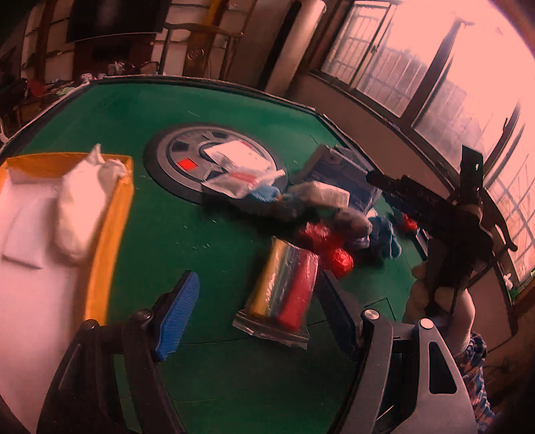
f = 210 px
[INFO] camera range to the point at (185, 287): 10 cm.
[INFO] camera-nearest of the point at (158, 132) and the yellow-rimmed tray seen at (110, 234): The yellow-rimmed tray seen at (110, 234).
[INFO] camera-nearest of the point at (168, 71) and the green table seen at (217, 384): The green table seen at (217, 384).
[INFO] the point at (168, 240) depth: 18 cm.
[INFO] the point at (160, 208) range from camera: 20 cm.
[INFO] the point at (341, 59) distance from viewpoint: 150 cm.
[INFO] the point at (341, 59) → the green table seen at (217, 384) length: 241 cm.
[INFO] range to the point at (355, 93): 129 cm.
